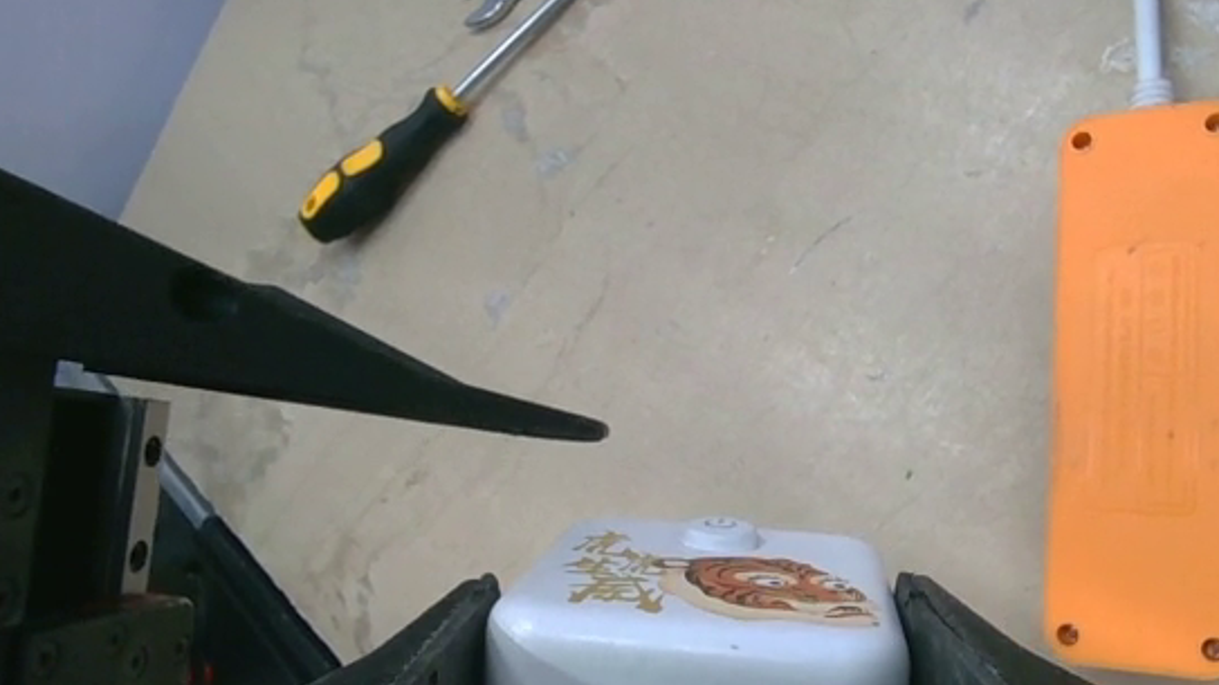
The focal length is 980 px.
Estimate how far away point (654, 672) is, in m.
0.121
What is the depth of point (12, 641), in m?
0.145
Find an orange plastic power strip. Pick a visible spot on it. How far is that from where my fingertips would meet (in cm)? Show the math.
Where the fingertips would meet: at (698, 579), depth ≈ 14.8 cm
Orange plastic power strip: at (1146, 403), depth ≈ 26.6 cm
Ahead = object depth − fingertip depth = 26.6 − 14.8 = 11.8 cm
Right of the fingertips ≈ 12.1 cm
Down from the fingertips ≈ -2.7 cm
Total distance = √(ahead² + right² + down²) = √(11.8² + 12.1² + (-2.7)²) = 17.1 cm
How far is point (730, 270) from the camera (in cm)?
38.0
